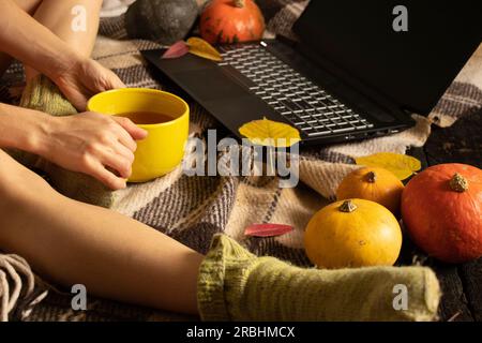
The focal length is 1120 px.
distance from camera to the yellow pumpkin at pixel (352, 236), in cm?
123.3 cm
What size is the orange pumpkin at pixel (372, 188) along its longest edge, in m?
0.074 m
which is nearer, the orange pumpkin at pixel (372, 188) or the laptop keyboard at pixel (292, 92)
The orange pumpkin
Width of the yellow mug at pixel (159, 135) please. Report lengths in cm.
11.9 cm
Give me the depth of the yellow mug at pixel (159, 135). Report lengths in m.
1.355 m
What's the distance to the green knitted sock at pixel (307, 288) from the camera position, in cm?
112.0 cm
